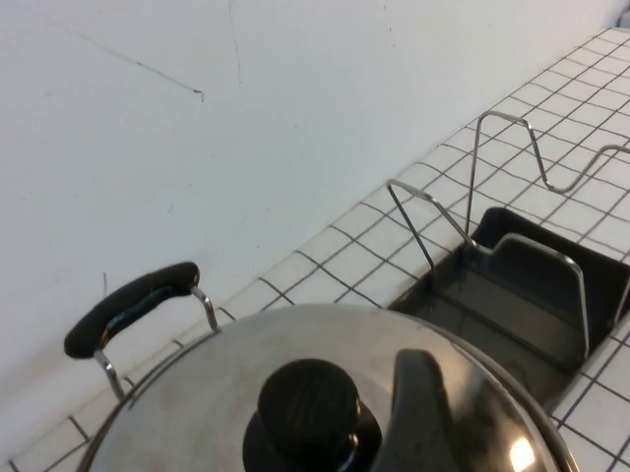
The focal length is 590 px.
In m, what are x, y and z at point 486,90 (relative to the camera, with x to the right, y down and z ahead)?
(0.218, -0.192, 0.745)

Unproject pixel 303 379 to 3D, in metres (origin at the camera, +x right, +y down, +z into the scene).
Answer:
(-0.003, 0.052, 0.231)

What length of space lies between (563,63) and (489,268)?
483 millimetres

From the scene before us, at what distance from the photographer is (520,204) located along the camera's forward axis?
0.642 metres

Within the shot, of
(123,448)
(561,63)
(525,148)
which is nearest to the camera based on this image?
(123,448)

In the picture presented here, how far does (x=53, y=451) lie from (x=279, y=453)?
32.4cm

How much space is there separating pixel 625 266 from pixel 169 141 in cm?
39.1

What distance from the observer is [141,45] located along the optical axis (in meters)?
0.405

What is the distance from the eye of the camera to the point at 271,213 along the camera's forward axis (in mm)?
567

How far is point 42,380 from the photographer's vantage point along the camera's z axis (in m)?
0.464

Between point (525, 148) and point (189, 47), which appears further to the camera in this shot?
point (525, 148)

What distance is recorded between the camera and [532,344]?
19.61 inches

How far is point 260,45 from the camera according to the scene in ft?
1.552

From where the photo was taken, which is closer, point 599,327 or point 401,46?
point 599,327

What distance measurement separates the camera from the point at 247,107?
492 mm

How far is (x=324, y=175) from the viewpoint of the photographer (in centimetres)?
59.7

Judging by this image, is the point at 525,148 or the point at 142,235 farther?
the point at 525,148

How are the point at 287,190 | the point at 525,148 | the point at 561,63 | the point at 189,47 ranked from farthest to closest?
the point at 561,63, the point at 525,148, the point at 287,190, the point at 189,47

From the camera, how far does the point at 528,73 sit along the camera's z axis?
31.58 inches

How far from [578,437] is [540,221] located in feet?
0.823

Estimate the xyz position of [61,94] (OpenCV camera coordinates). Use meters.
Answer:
(-0.159, -0.095, 0.381)

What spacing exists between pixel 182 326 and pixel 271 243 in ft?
0.383

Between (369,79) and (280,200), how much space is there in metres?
0.148
